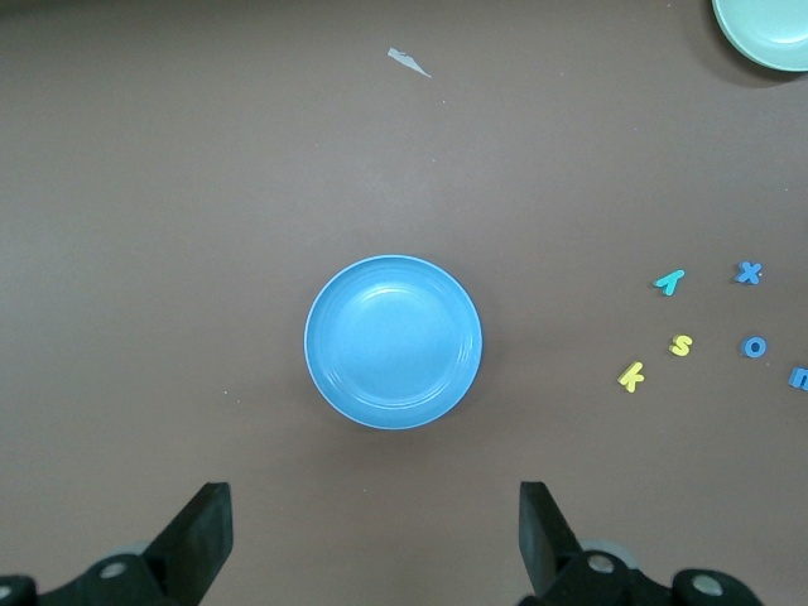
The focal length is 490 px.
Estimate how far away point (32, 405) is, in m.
0.570
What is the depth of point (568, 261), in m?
0.563
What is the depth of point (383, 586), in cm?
59.8
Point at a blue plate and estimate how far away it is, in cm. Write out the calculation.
Location: (394, 333)
Endpoints: (304, 342), (481, 342)
Apparent size = 481 - 304 = 177 px
True size ≈ 19.7 cm
Distance = focal length · true size / apparent size = 490 · 19.7 / 177 = 54.5 cm
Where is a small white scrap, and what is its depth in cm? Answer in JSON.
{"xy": [402, 57], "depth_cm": 53.7}
